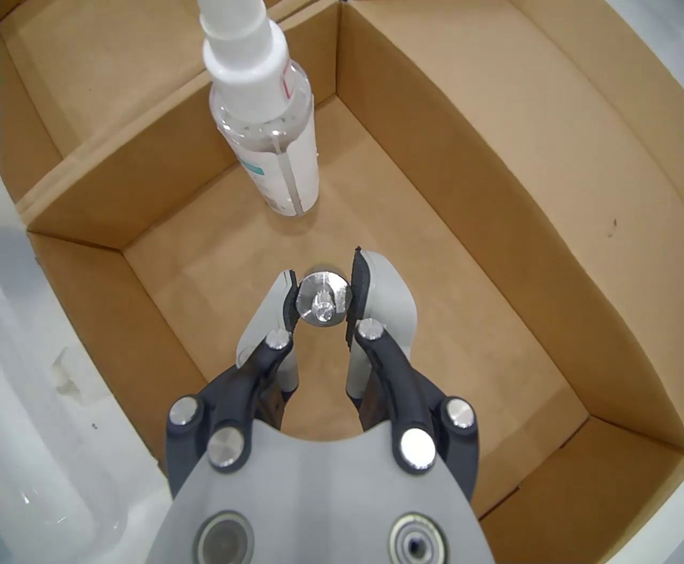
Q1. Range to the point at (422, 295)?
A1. The point at (422, 295) sits about 183 millimeters away.

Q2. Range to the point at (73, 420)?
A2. The point at (73, 420) sits about 180 millimeters away.

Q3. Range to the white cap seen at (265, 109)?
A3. The white cap seen at (265, 109) sits about 86 millimeters away.

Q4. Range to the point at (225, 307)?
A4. The point at (225, 307) sits about 183 millimeters away.

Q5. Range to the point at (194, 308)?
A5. The point at (194, 308) sits about 183 millimeters away.

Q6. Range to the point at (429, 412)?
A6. The point at (429, 412) sits about 67 millimeters away.

